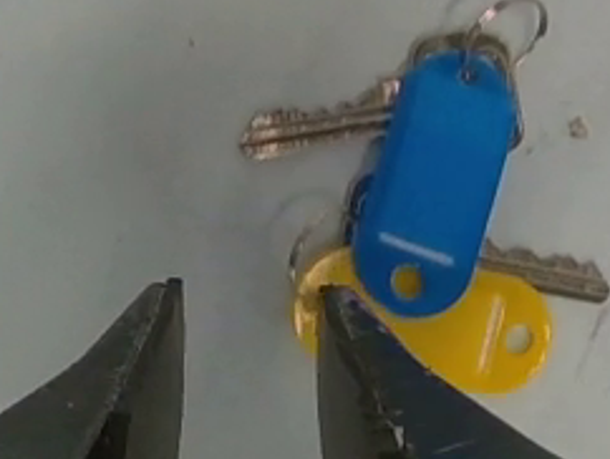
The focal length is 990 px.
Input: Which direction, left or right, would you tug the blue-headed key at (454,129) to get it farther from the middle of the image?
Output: right
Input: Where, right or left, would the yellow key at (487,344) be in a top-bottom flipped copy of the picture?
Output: right
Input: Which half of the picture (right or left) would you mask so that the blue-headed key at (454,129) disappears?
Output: right
